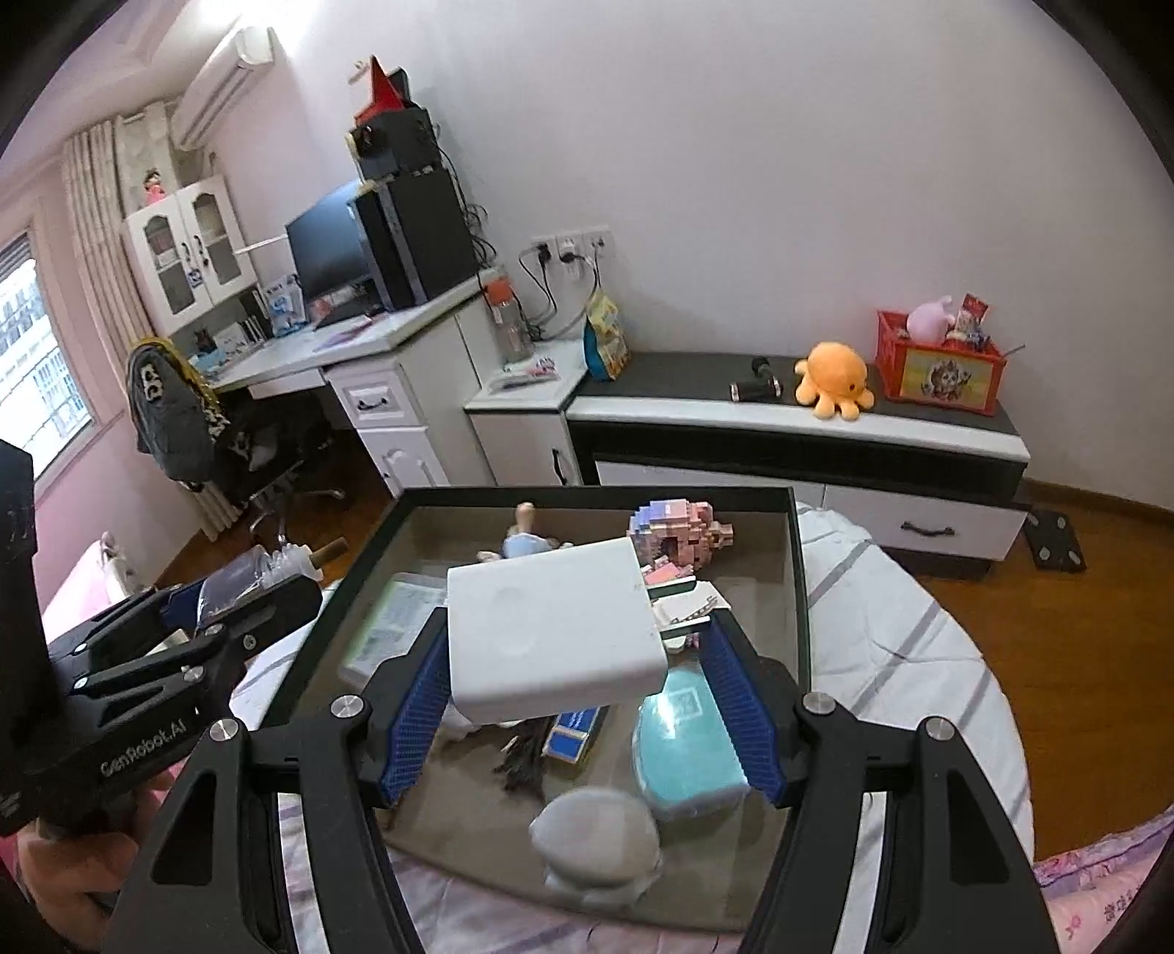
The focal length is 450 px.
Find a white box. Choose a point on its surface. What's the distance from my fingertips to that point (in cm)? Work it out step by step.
Where the fingertips would meet: at (582, 627), depth ~ 12.9 cm
White box: at (556, 630), depth ~ 10.0 cm
Ahead = object depth - fingertip depth = 10.0 - 12.9 = -2.9 cm
Right of the fingertips ~ -0.6 cm
Down from the fingertips ~ -0.8 cm
Distance = sqrt(ahead**2 + right**2 + down**2) = sqrt((-2.9)**2 + (-0.6)**2 + (-0.8)**2) = 3.1 cm
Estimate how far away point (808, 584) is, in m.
0.254
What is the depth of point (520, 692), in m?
0.092
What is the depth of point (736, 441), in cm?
97.2
